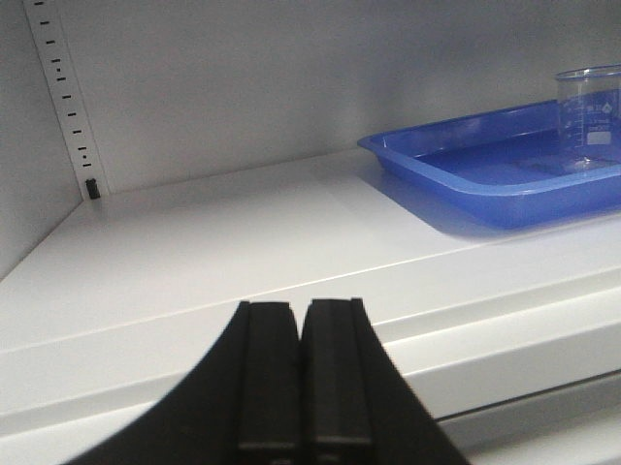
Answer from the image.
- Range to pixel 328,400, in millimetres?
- 76mm.
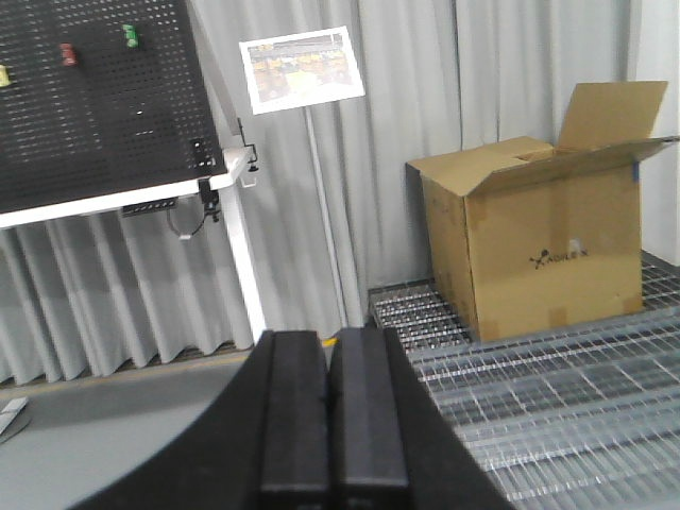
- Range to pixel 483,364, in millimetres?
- 1510mm.
